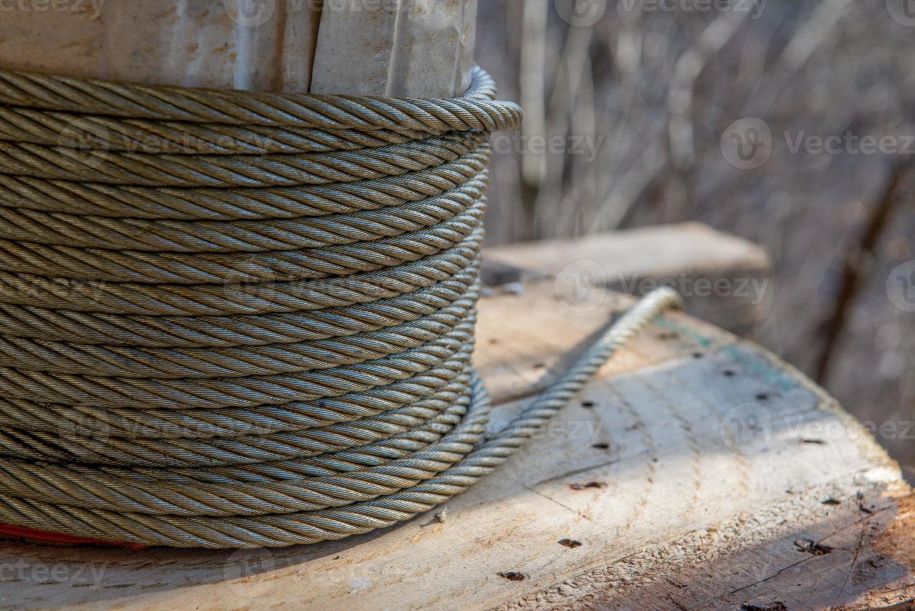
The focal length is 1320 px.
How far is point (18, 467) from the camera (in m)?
0.410
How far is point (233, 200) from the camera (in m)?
0.397
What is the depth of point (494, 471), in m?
0.452
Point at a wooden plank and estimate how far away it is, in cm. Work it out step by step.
Position in the image: (665, 261)
Edges: (489, 250), (772, 286)
Span in the image = √((772 − 489)² + (286 − 250)²) = 285 px
True span ≈ 14.0 cm
Depth = focal length × true span ÷ span in the image = 1320 × 14.0 ÷ 285 = 64.8 cm
